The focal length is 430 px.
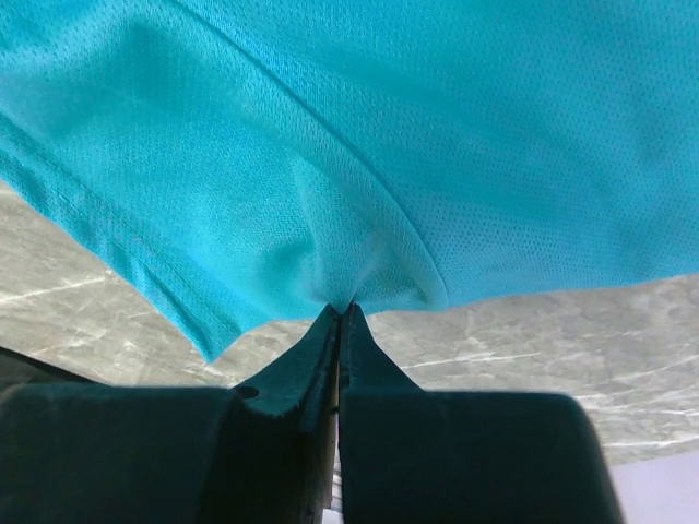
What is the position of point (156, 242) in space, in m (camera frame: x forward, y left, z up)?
(0.147, 0.069, 0.006)

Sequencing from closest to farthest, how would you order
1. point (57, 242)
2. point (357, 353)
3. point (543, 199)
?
point (357, 353)
point (543, 199)
point (57, 242)

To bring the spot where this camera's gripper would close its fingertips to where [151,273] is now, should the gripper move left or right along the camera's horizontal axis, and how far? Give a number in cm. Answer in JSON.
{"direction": "left", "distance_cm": 7.0}

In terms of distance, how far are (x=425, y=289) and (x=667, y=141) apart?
3.26 inches

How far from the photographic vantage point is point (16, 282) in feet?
0.54

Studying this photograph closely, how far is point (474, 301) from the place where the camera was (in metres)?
0.17

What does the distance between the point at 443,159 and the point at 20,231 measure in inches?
5.60

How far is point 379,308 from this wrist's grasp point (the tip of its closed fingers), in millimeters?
18

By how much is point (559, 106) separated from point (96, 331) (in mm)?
199

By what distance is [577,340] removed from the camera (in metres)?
0.20

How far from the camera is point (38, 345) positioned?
199 mm

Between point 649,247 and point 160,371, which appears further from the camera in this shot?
point 160,371

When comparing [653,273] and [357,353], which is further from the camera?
[653,273]

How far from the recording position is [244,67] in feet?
0.33

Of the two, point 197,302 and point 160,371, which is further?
point 160,371

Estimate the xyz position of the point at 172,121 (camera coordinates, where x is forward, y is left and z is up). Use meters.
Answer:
(0.114, 0.050, 0.037)

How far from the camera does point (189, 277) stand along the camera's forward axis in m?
0.16

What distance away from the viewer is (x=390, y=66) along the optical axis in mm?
102

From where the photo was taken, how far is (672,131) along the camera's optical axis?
0.371 ft

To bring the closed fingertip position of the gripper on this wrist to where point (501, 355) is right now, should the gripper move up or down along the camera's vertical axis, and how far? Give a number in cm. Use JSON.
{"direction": "down", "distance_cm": 2.8}

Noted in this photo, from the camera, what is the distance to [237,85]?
0.344 feet

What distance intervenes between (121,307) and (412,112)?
0.14m

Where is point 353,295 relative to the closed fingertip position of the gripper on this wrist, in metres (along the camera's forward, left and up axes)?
(-0.001, -0.004, 0.006)

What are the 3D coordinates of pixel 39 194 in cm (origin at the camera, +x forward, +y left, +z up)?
(13.0, 9.7, 2.0)

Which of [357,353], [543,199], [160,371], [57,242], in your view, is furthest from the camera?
[160,371]

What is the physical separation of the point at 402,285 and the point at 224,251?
0.205 ft

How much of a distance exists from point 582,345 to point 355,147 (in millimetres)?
152
